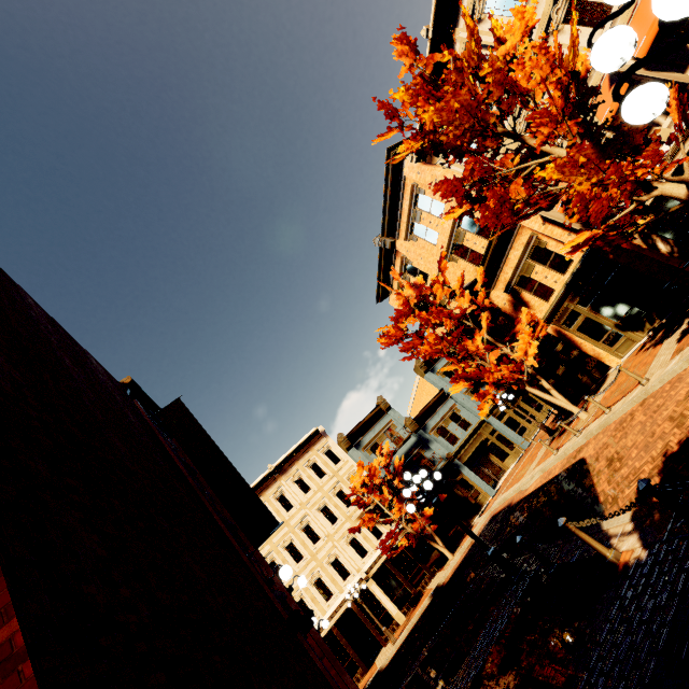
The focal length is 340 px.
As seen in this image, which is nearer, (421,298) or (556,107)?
(556,107)

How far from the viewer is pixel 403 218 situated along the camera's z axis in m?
21.5

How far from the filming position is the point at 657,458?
6969mm

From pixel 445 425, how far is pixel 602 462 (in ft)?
65.2

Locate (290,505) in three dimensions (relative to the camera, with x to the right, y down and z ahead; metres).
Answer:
(-4.14, 12.24, 26.20)

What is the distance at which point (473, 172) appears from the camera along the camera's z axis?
910 cm

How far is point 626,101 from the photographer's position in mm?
2359

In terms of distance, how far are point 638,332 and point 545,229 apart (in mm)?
6170

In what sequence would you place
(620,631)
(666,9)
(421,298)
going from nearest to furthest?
1. (666,9)
2. (620,631)
3. (421,298)

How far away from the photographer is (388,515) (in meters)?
25.6

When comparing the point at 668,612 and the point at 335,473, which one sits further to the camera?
the point at 335,473

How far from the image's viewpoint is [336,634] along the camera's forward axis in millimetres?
21406

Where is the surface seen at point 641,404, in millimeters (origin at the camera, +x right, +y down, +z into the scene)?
(8804, 1774, 10227)

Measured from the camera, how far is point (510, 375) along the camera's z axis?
50.7 feet

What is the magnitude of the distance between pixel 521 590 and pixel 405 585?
1806 cm

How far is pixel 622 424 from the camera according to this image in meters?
10.4

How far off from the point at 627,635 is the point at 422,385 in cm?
3008

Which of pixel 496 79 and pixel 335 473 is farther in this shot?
pixel 335 473

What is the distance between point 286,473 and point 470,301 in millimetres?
19004

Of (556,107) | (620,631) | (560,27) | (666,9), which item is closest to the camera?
(666,9)

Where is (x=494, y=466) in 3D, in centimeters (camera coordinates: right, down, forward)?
(1221, 993, 2800)

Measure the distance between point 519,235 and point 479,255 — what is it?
8.72 feet

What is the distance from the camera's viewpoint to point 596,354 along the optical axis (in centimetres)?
1717
